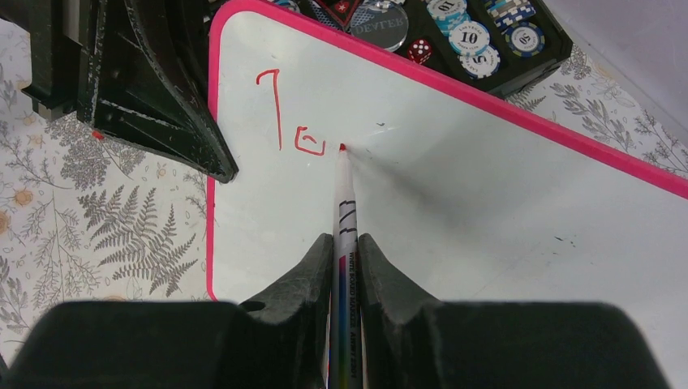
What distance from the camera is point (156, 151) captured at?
0.21 meters

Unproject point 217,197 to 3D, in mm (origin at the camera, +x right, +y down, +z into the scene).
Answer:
(-90, -1, 243)

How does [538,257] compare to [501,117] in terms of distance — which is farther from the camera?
[538,257]

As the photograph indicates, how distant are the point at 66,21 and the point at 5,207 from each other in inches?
14.21

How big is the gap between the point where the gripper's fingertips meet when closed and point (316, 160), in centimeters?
6.0

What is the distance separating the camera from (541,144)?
5.66 inches

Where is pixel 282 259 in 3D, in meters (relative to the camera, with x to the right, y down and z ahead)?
(-0.047, 0.045, 0.256)

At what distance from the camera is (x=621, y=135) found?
37.5 centimetres

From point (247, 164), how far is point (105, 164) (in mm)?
281

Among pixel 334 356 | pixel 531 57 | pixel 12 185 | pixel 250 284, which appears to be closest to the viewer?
pixel 334 356

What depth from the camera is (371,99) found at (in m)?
0.16

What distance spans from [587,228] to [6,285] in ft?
1.74

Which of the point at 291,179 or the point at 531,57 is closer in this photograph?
the point at 291,179

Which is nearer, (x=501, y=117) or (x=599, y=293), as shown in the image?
(x=501, y=117)

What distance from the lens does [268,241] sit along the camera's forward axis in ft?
0.82

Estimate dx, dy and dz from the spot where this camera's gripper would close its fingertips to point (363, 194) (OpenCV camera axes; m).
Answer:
(0.010, -0.021, 0.043)

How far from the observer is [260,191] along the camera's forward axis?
0.22 meters

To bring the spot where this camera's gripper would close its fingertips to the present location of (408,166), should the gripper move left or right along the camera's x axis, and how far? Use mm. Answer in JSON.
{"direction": "right", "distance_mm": 31}

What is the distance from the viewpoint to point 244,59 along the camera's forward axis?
0.17 meters

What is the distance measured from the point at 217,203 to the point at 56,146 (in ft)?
0.98

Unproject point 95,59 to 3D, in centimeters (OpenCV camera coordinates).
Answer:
(-12.1, -6.7, 16.7)

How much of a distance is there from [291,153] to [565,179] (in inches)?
5.28

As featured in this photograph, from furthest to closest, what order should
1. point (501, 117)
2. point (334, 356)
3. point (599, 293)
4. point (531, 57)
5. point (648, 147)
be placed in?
1. point (648, 147)
2. point (531, 57)
3. point (599, 293)
4. point (501, 117)
5. point (334, 356)

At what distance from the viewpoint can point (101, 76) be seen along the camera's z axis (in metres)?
0.17

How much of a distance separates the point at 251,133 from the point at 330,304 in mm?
119

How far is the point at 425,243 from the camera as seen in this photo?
0.19 meters

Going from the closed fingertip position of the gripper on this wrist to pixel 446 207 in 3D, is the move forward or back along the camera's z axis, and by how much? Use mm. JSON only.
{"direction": "forward", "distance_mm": 27}
